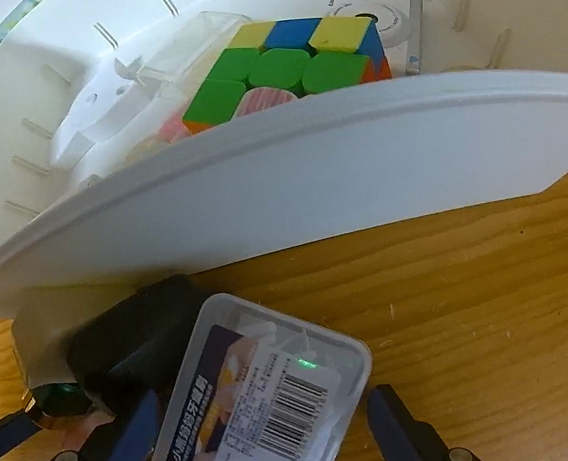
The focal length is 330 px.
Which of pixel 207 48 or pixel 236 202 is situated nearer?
pixel 236 202

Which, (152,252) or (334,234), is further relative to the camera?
(334,234)

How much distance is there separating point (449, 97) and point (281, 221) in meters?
0.07

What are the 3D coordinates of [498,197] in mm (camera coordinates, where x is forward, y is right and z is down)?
(120, 90, -19)

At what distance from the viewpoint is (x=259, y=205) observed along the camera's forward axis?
0.294 ft

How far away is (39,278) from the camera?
92 mm

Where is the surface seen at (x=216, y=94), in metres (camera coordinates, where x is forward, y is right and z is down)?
(0.102, -0.021, -0.046)

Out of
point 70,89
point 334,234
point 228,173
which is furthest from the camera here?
point 70,89

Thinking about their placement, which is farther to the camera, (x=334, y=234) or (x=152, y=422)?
(x=334, y=234)

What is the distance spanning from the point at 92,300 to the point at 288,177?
9.1 centimetres

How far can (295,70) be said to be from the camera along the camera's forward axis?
0.314 ft

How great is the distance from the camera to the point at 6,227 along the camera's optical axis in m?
0.16

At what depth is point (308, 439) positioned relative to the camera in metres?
0.09

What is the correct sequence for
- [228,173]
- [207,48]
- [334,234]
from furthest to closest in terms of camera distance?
[207,48] > [334,234] > [228,173]

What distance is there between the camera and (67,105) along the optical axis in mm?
227

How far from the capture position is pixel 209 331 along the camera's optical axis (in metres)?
0.10

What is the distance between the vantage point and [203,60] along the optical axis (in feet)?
0.64

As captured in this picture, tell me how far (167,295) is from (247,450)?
62 millimetres

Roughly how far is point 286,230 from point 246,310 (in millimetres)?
31

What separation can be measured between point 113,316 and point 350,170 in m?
0.09

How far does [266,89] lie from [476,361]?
0.403 ft

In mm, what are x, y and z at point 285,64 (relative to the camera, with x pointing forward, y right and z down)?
(98, 1, -54)

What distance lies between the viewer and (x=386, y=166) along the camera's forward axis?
8.0 cm
